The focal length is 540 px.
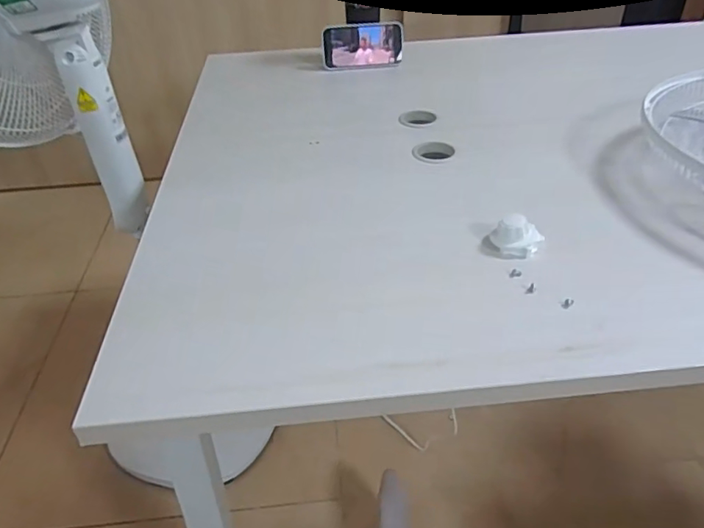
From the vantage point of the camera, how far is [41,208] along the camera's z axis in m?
1.914

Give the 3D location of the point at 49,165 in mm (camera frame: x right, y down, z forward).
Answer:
(-1148, -376, 2059)

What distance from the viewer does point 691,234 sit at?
0.628 metres

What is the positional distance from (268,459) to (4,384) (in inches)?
31.16

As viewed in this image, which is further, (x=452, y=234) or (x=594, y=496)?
(x=594, y=496)

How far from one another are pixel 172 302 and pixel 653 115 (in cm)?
65.9

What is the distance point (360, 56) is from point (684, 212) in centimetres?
65.9

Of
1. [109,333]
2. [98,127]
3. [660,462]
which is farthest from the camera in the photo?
[660,462]

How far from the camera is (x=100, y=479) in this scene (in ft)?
4.051

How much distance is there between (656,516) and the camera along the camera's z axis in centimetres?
112.4

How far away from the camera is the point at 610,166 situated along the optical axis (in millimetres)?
737

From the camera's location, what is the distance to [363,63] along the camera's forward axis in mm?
1068

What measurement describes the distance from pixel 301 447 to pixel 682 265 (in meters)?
0.889

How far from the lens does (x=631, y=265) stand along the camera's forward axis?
586 millimetres

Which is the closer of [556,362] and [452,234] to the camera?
[556,362]

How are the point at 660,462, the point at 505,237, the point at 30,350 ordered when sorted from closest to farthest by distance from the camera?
the point at 505,237 → the point at 660,462 → the point at 30,350

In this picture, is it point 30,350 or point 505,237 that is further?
point 30,350

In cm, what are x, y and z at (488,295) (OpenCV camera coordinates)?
(14.1, 3.3, 56.0)

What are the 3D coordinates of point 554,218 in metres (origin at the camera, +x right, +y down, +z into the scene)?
(0.245, -0.056, 0.656)

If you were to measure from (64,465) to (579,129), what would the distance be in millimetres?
1294

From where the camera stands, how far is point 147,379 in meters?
0.486

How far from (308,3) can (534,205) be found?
1463 mm

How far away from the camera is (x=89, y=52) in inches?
30.49
